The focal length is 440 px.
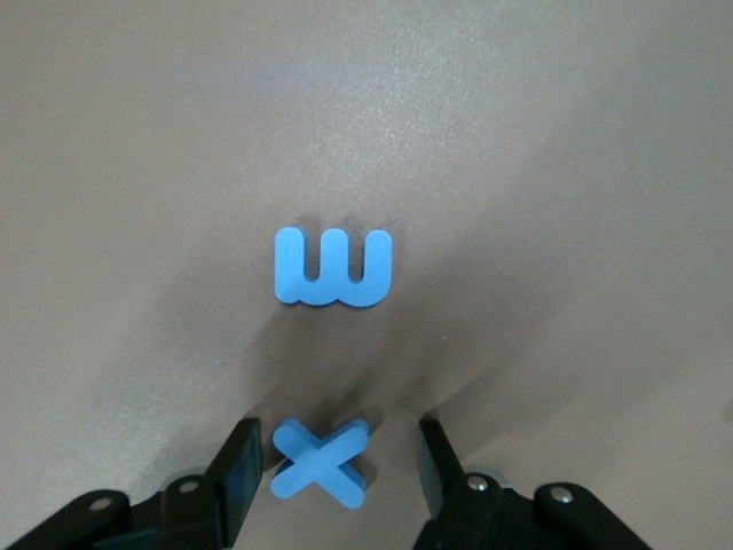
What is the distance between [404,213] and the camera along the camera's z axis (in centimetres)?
14.1

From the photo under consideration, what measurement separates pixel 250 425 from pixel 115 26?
5.27 inches

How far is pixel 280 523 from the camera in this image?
6.10 inches

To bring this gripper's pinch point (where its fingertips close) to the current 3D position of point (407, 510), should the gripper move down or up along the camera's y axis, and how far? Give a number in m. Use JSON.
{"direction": "down", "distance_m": 0.021}

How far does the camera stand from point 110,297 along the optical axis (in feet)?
0.481

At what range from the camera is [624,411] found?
0.146 metres

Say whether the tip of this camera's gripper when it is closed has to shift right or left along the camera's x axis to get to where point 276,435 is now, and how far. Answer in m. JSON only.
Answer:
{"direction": "left", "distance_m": 0.019}

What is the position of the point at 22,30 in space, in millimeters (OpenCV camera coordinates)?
(-107, -76, 137)

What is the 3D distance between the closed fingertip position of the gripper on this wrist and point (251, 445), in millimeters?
33

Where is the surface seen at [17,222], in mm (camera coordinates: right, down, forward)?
(-115, -18, 144)

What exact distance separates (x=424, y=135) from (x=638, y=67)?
2.67 inches

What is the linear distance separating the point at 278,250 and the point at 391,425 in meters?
0.069

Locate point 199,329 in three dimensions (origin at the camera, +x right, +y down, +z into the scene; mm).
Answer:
(-56, 17, 147)

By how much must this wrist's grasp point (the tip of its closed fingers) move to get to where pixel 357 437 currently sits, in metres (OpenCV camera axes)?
(0.007, -0.008, -0.020)

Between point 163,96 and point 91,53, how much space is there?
26 mm

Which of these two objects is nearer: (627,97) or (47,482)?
(627,97)

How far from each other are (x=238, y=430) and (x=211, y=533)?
2.31 inches

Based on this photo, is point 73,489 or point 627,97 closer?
point 627,97

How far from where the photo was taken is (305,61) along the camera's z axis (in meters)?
0.136

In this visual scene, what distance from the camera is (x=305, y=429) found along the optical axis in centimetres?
15.0

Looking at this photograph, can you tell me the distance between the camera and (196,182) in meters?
0.141

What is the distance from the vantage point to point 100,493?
0.355 ft

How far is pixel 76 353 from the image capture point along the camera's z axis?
5.87 inches

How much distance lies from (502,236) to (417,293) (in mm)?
32
